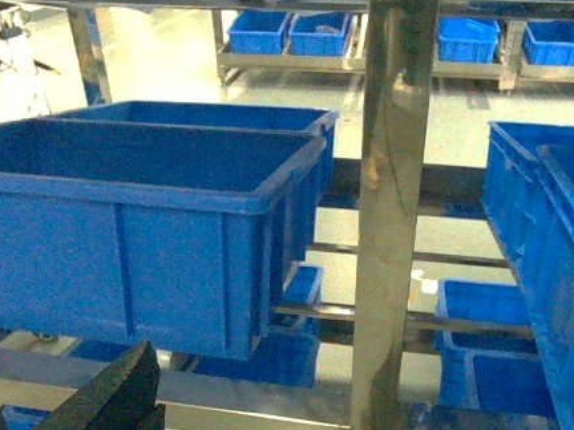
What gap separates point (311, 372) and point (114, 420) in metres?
0.911

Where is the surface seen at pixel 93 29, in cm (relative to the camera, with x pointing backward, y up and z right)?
(-111.9, 37.0, -38.2)

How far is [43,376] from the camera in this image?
0.530 meters

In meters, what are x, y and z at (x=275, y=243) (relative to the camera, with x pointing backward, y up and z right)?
(-0.556, -0.030, -0.010)

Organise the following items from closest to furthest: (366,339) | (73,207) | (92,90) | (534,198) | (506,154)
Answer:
(366,339), (73,207), (534,198), (506,154), (92,90)

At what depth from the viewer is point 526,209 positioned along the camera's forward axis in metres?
0.667

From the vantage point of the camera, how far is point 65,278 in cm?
54.0

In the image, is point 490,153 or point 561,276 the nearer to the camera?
point 561,276

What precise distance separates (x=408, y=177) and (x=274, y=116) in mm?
808

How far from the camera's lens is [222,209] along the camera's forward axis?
1.508ft

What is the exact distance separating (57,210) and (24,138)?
1.348 ft

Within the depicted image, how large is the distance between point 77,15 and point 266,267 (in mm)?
825

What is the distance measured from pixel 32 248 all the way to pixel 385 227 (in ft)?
1.184

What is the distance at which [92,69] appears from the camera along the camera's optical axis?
1150 mm

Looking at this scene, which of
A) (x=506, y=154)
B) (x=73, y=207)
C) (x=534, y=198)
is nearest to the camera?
(x=73, y=207)

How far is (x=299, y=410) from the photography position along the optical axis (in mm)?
475

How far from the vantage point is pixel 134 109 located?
1.170m

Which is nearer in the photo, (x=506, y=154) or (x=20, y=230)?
(x=20, y=230)

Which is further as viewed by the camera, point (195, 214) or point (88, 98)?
point (88, 98)

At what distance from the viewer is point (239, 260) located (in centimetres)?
49.0

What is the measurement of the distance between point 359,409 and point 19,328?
1.200 feet

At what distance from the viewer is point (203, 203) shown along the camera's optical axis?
463 mm

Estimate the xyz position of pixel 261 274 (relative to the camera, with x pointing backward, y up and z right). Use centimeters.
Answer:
(-51.6, -5.7, -2.3)
